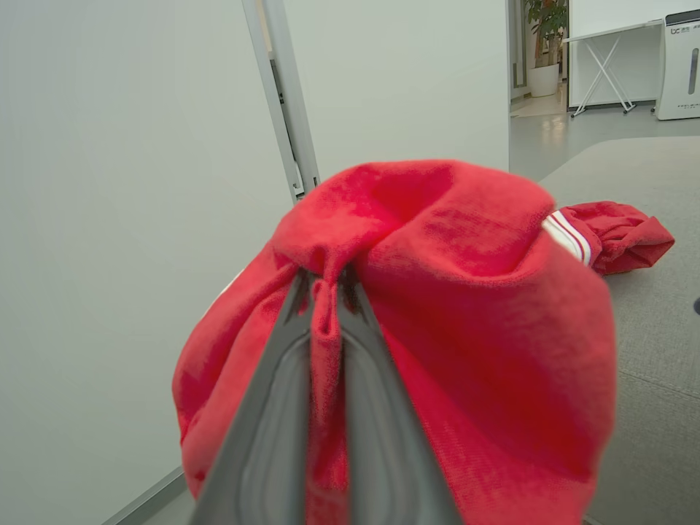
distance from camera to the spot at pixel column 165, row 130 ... 50.7 centimeters
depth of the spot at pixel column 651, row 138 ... 97.9 centimeters
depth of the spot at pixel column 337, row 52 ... 70.5 centimeters
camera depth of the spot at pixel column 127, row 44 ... 44.7 centimeters
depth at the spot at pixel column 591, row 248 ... 41.3 centimeters
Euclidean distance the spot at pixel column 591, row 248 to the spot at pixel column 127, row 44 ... 63.5 centimeters
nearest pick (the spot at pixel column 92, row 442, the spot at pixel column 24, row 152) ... the spot at pixel column 24, row 152
